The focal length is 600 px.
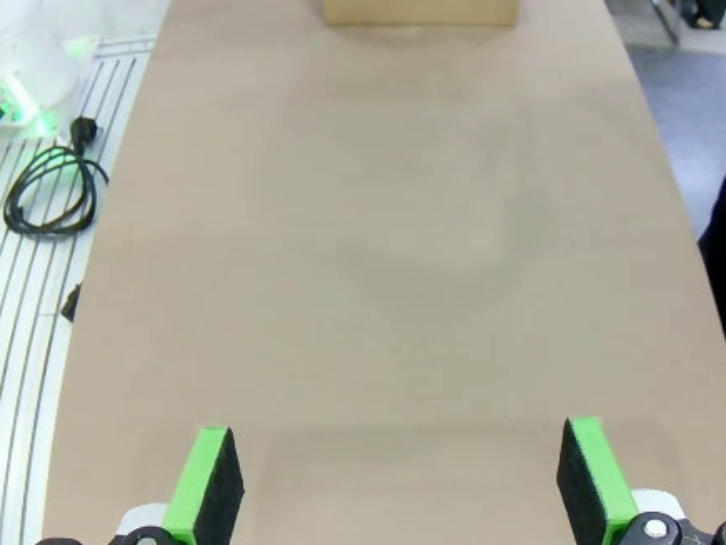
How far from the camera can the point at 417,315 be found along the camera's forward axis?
512 millimetres

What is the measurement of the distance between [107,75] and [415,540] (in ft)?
2.739

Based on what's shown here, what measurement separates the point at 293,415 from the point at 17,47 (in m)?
0.681

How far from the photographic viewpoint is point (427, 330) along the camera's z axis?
19.86 inches

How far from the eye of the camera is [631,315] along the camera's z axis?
0.502m

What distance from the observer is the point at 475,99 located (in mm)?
639

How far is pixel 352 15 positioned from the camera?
701 mm

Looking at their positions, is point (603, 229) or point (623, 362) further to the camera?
point (603, 229)

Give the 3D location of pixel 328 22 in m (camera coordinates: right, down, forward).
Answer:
(-0.045, -0.312, 0.715)

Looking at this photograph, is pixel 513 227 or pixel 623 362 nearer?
pixel 623 362

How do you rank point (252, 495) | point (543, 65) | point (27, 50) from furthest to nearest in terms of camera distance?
point (27, 50) → point (543, 65) → point (252, 495)

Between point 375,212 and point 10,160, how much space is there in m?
0.613

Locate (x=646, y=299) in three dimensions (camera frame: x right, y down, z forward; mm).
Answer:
(256, 25, 508)

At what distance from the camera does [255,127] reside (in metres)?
0.629

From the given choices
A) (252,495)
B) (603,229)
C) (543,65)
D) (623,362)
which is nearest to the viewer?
(252,495)

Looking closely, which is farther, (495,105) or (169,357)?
(495,105)

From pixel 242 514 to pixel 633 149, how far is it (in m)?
0.524

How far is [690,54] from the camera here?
2019mm

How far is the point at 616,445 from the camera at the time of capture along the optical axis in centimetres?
44.4

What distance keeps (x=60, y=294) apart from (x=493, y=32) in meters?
0.626

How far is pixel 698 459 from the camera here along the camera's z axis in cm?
43.2

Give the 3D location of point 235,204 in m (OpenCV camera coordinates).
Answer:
(-0.124, -0.066, 0.580)

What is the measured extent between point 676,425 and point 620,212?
0.713 ft
